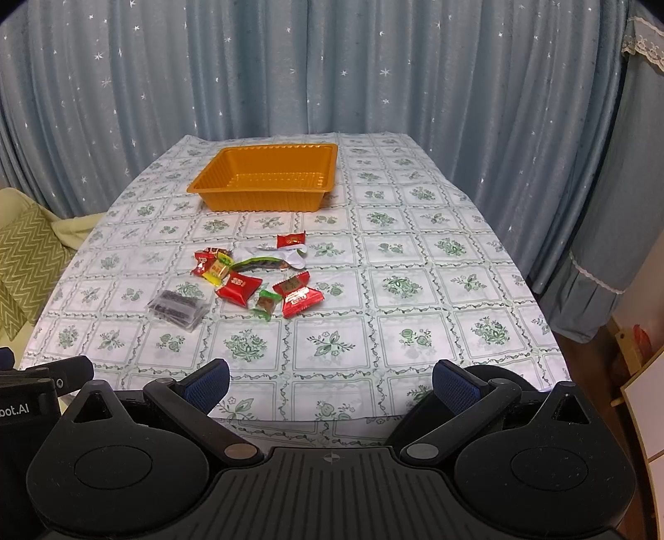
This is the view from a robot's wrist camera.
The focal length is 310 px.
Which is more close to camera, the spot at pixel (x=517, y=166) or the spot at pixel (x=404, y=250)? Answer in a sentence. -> Comparing the spot at pixel (x=517, y=166) and the spot at pixel (x=404, y=250), the smaller distance from the camera belongs to the spot at pixel (x=404, y=250).
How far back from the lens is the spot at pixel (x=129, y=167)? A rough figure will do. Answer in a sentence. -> The z-distance from the camera to the spot at pixel (x=129, y=167) is 948mm.
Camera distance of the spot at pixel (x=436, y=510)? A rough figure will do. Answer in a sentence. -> The distance between the camera and the spot at pixel (x=436, y=510) comes out to 40mm.
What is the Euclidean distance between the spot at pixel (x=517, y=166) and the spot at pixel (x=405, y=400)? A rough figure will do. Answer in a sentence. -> Going straight from the spot at pixel (x=517, y=166) to the spot at pixel (x=405, y=400) covers 1252mm.
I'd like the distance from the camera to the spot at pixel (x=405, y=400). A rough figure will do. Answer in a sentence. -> Relative to the camera, the spot at pixel (x=405, y=400) sits at a depth of 298mm.
